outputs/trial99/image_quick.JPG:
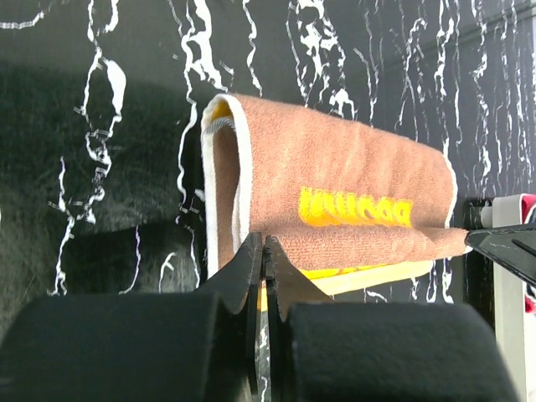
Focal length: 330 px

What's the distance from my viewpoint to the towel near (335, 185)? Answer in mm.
From the viewpoint of this photo, the towel near (335, 185) is 220 mm away.
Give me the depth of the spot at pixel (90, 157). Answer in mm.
The range from the camera to the spot at pixel (90, 157) is 163 mm.
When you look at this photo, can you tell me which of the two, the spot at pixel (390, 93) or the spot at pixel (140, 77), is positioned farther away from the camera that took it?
Of the spot at pixel (390, 93) and the spot at pixel (140, 77), the more distant from the viewpoint is the spot at pixel (390, 93).
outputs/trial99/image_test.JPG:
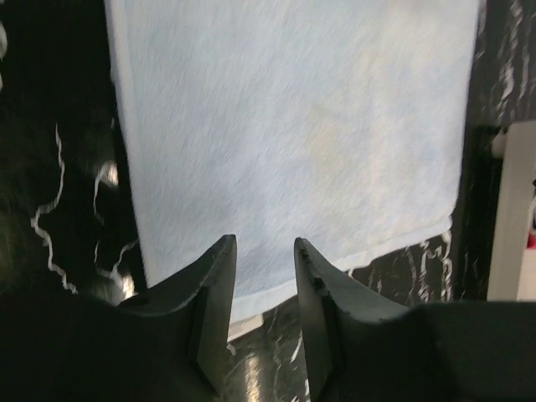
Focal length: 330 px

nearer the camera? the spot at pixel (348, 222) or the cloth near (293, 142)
From the camera's viewpoint, the closer of the spot at pixel (348, 222) and the cloth near (293, 142) is the cloth near (293, 142).
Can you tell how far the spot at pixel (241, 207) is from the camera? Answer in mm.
The image puts the spot at pixel (241, 207) at a depth of 193 mm.
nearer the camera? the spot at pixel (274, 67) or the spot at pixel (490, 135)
In the depth comparison of the spot at pixel (274, 67) and the spot at pixel (490, 135), the closer one is the spot at pixel (274, 67).
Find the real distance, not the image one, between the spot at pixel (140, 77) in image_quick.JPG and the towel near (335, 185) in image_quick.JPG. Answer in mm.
The spot at pixel (140, 77) in image_quick.JPG and the towel near (335, 185) in image_quick.JPG sit about 136 mm from each other.
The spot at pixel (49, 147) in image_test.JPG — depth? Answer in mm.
Along the camera's viewing axis, the spot at pixel (49, 147) in image_test.JPG is 137 mm out.
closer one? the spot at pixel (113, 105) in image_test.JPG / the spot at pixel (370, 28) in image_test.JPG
Between the spot at pixel (113, 105) in image_test.JPG and the spot at pixel (370, 28) in image_test.JPG, the lens is nearest to the spot at pixel (113, 105) in image_test.JPG.
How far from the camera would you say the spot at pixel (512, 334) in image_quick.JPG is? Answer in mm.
From the lens, the spot at pixel (512, 334) in image_quick.JPG is about 408 mm away.
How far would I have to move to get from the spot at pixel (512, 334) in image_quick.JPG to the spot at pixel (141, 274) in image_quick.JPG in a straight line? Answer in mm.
The real-world distance between the spot at pixel (512, 334) in image_quick.JPG and the spot at pixel (141, 274) in image_quick.JPG is approximately 460 mm.
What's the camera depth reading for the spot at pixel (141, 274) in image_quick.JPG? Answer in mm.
From where the picture was taken, the spot at pixel (141, 274) in image_quick.JPG is about 177 mm away.
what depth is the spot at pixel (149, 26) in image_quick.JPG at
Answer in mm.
Relative to the camera, the spot at pixel (149, 26) in image_quick.JPG sits at a depth of 183 mm.
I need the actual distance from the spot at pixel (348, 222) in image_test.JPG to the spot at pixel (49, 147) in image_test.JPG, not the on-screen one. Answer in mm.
The direct distance between the spot at pixel (348, 222) in image_test.JPG and the spot at pixel (49, 147) in image_test.JPG works out to 198 mm.
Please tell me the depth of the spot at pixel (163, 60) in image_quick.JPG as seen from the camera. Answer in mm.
The spot at pixel (163, 60) in image_quick.JPG appears at a camera distance of 187 mm.
